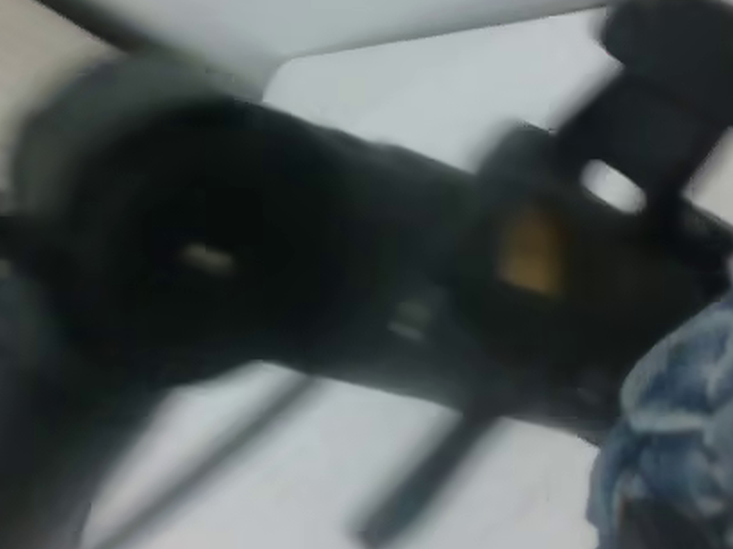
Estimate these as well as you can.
### How far is the point at (426,25) from me, looking through this camera? (in m) No need to be exact.
approximately 0.74 m

### i need the depth for the point at (453,9)
(in m) No need to be exact.
approximately 0.71 m

### At what distance from the camera does the point at (437,285) appear? (in m) No need to be exact.
approximately 0.22 m

### What's the distance to the point at (524,72) from the camera position? (in m) No need to be exact.
approximately 0.63 m

### So how far away from us is the point at (356,4) in this picture? (in m) No need to be exact.
approximately 0.74 m

### Depth ordering question: the point at (344,52) in front of the point at (292,483) relative to the camera?
no

### Could you tell me how far apart the point at (524,72) and the point at (292,483) really are? (in m) No need to be exact.
approximately 0.28 m

### How far do you reckon the point at (344,52) is from the point at (356,4)? (in m) No need to be exact.
approximately 0.08 m

